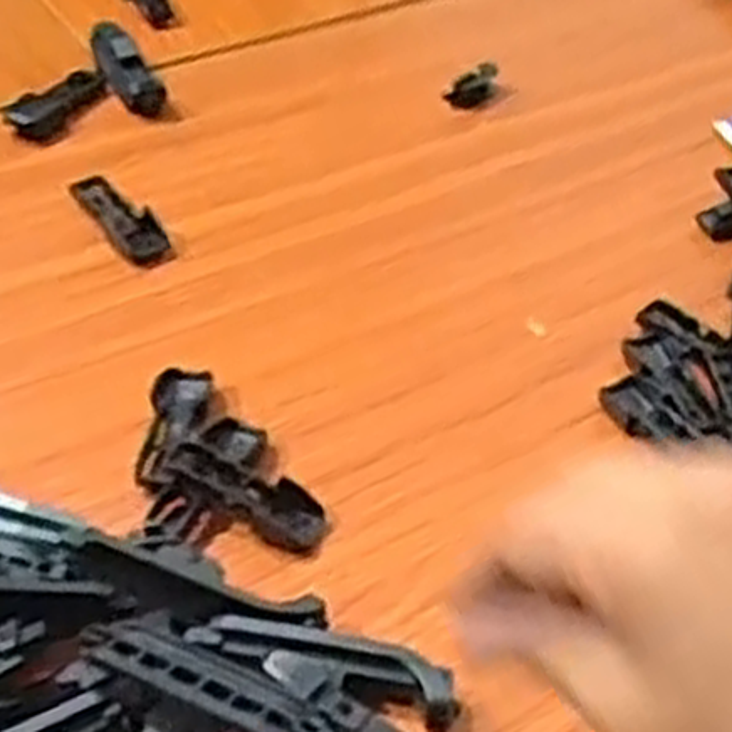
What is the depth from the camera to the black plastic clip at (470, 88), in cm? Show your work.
Edge pixels: (444, 101), (498, 67)
True span parallel to the image plane ~ 2.8 cm
Span in the image = sqrt((498 - 444)**2 + (101 - 67)**2) = 64 px
Focal length ~ 1350 px
Depth = focal length * true span / span in the image = 1350 * 2.8 / 64 = 59.1 cm
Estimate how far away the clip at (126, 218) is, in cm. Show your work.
Edge pixels: (89, 176), (160, 263)
True span parallel to the image plane ~ 4.2 cm
Span in the image = sqrt((160 - 89)**2 + (263 - 176)**2) = 112 px
Depth = focal length * true span / span in the image = 1350 * 4.2 / 112 = 50.6 cm
